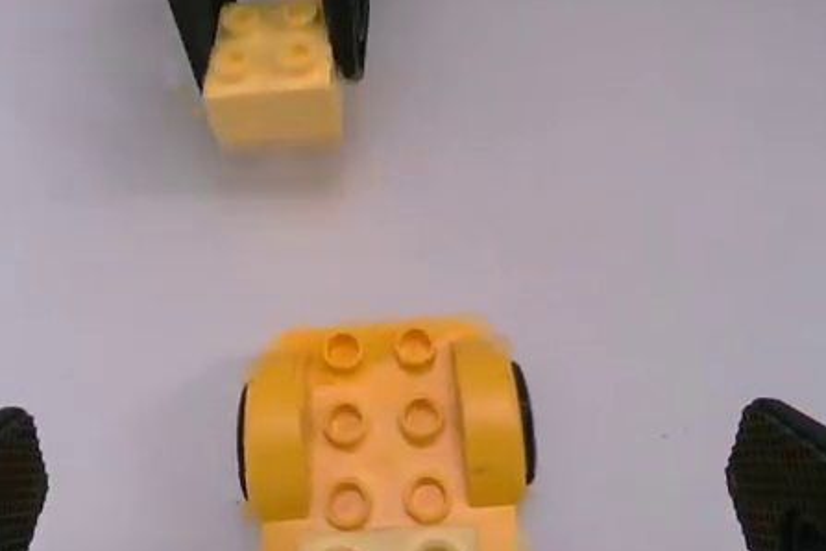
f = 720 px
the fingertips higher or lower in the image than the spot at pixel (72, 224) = Lower.
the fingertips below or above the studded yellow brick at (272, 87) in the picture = Below.
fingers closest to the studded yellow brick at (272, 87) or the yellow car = The yellow car.
